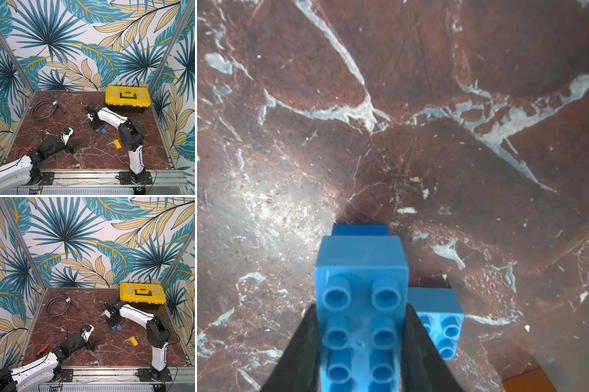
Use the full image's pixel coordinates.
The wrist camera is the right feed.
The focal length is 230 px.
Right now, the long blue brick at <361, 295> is 23 mm from the gripper tips.
